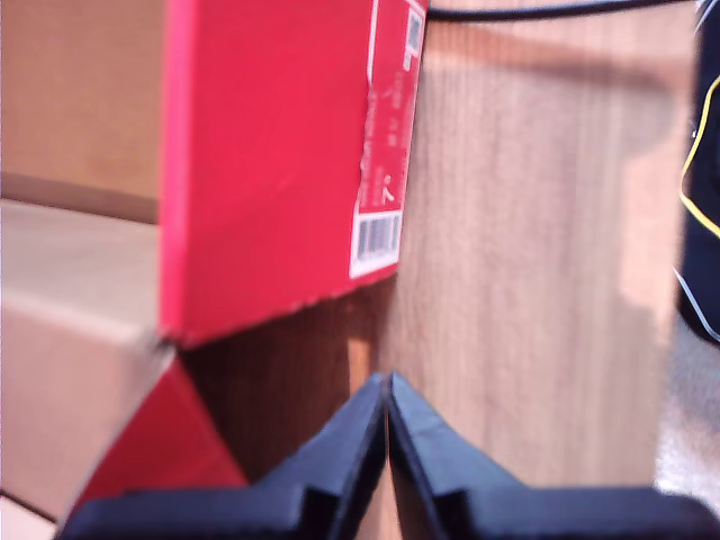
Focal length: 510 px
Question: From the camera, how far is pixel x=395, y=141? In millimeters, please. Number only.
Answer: 177

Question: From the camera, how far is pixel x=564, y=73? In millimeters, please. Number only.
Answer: 171

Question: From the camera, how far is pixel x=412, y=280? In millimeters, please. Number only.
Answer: 201

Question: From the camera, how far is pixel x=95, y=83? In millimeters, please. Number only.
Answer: 259

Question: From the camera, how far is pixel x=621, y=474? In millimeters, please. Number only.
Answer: 176

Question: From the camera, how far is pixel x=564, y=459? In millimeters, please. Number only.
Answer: 183

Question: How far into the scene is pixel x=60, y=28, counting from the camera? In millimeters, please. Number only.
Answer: 266

